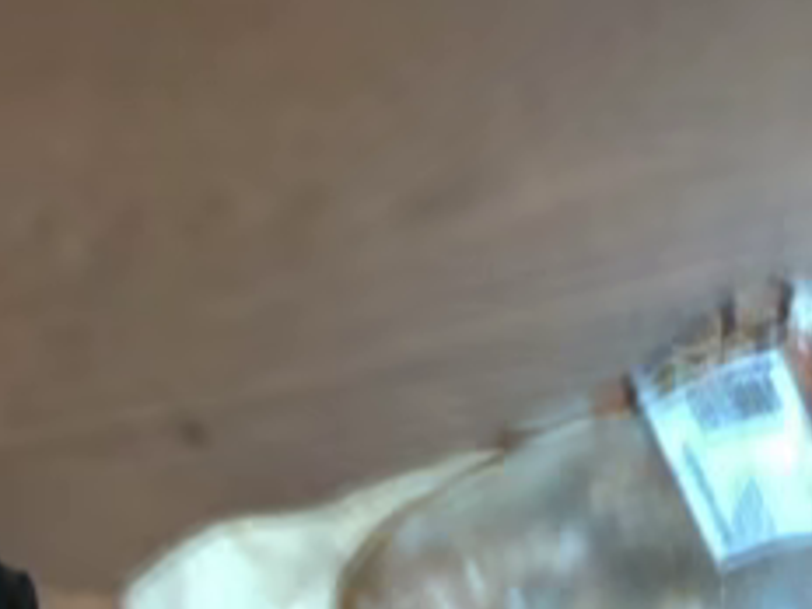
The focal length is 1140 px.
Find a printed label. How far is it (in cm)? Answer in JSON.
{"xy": [736, 432], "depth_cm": 30.0}
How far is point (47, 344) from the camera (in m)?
0.38
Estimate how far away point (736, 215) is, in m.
0.37
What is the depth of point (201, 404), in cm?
37.1
